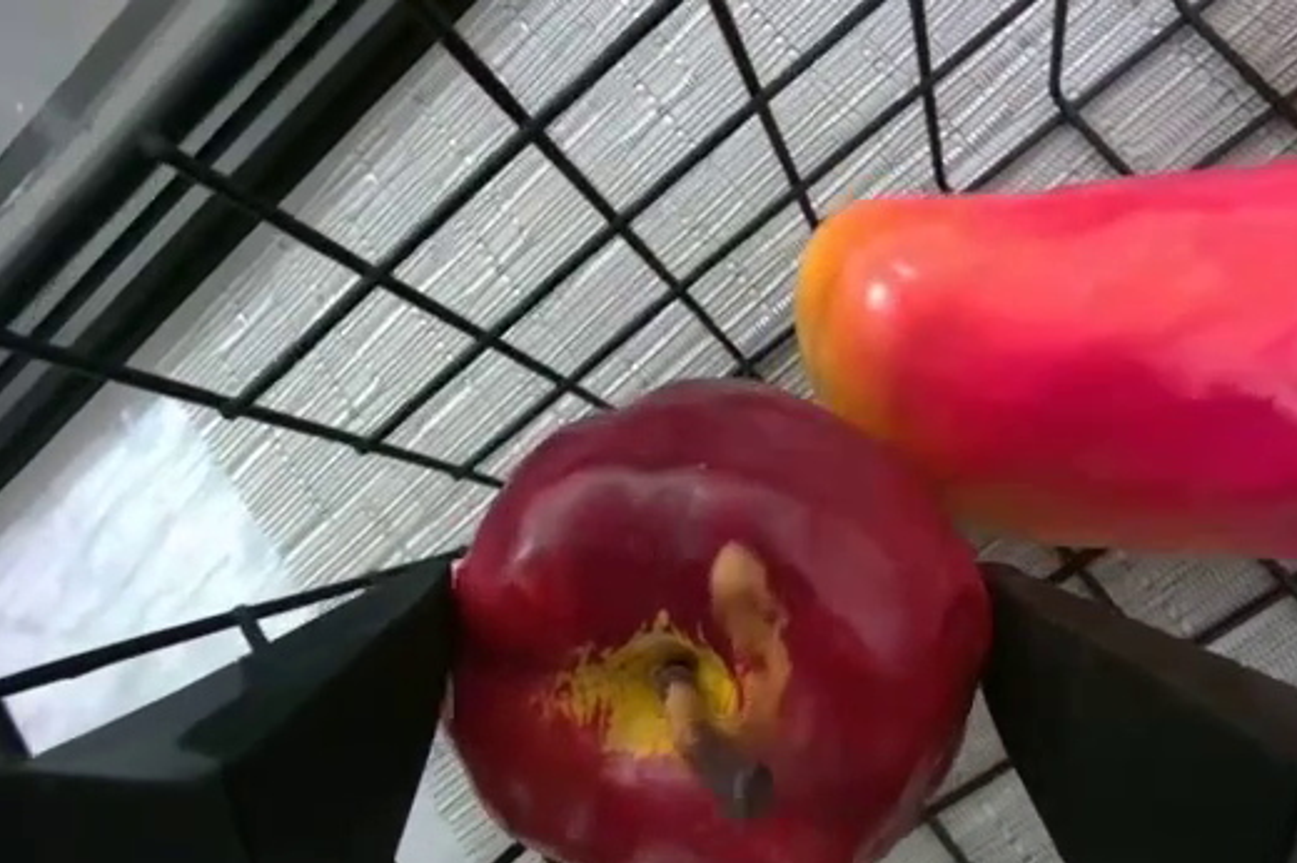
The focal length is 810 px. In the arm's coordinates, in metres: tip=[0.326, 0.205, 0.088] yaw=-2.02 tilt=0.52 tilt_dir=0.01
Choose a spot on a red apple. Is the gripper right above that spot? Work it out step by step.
Red apple: at (707, 652)
Going straight down, the gripper lands at: (715, 597)
Error right in the picture ~ 0.003 m
Error up in the picture ~ -0.004 m
Picture right, in the arm's axes = (cos(yaw), sin(yaw)) = (cos(-2.02), sin(-2.02)) = (-0.434, -0.901)
Picture up, in the arm's axes = (-sin(yaw), cos(yaw)) = (0.901, -0.434)
Move = error right * picture right + error up * picture up = 0.003 * (-0.434, -0.901) + (-0.004) * (0.901, -0.434) = (-0.005, -0.001) m
Target = tip + move = (0.326, 0.205) + (-0.005, -0.001) = (0.321, 0.204) m
Distance to move = sqrt((-0.005)**2 + (-0.001)**2) = 0.005 m
Lined up (within 0.02 m)? 0.005 < 0.02, so yes
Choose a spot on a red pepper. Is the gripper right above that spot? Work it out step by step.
Red pepper: at (1156, 350)
Going straight down, the gripper lands at: (715, 597)
Error right in the picture ~ 0.058 m
Error up in the picture ~ 0.032 m
Picture right, in the arm's axes = (cos(yaw), sin(yaw)) = (cos(-2.02), sin(-2.02)) = (-0.434, -0.901)
Picture up, in the arm's axes = (-sin(yaw), cos(yaw)) = (0.901, -0.434)
Move = error right * picture right + error up * picture up = 0.058 * (-0.434, -0.901) + 0.032 * (0.901, -0.434) = (0.004, -0.066) m
Target = tip + move = (0.326, 0.205) + (0.004, -0.066) = (0.330, 0.139) m
Distance to move = sqrt(0.004**2 + (-0.066)**2) = 0.066 m
Lined up (within 0.02 m)? 0.066 >= 0.02, so no
